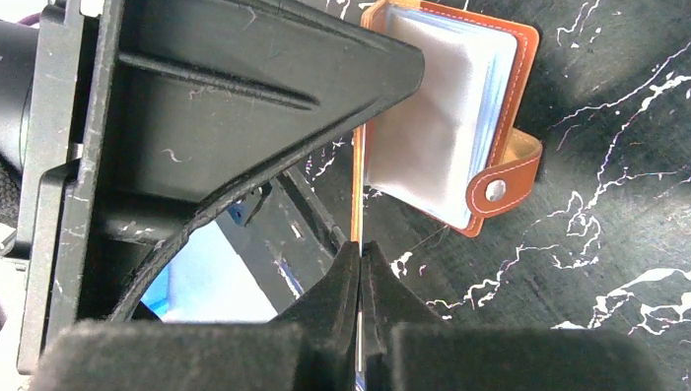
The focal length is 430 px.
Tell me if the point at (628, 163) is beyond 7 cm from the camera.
yes
